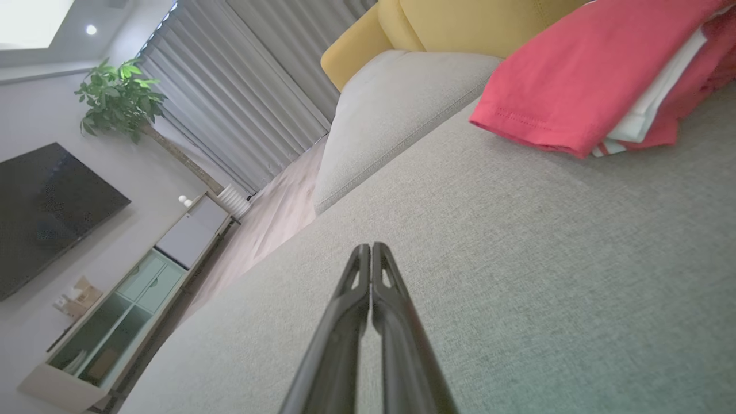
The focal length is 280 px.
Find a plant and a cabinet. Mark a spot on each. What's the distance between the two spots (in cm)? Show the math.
Plant: at (118, 97), depth ≈ 260.8 cm
Cabinet: at (121, 310), depth ≈ 184.9 cm
Difference across the image ≈ 195.0 cm
Depth difference = 260.8 − 184.9 = 75.9 cm
Distance = √(difference across the image² + depth difference²) = √(195.0² + 75.9²) = 209.3 cm
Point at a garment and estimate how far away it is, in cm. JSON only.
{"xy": [581, 80], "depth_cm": 18.5}
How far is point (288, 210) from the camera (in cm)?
223.2
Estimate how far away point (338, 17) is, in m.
3.083
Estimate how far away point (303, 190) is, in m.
2.359
